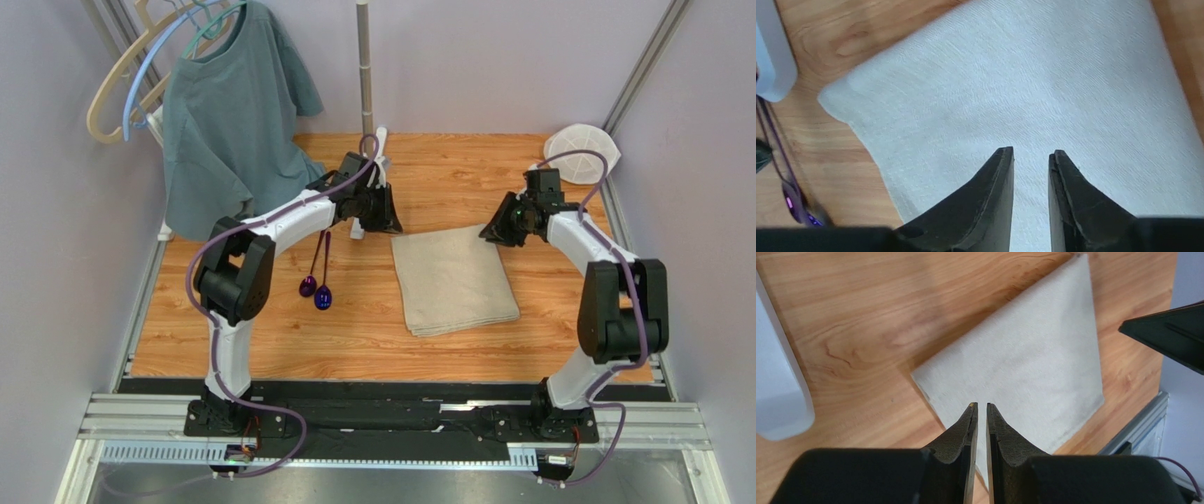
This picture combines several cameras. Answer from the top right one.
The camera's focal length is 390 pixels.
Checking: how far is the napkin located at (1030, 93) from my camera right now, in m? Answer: About 0.227m
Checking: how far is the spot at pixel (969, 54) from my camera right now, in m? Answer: About 0.239m
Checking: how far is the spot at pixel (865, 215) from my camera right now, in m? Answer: About 0.411m
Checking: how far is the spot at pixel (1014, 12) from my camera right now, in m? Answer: About 0.202m
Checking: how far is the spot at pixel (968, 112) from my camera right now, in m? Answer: About 0.264m
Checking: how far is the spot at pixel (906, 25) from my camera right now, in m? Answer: About 0.265m
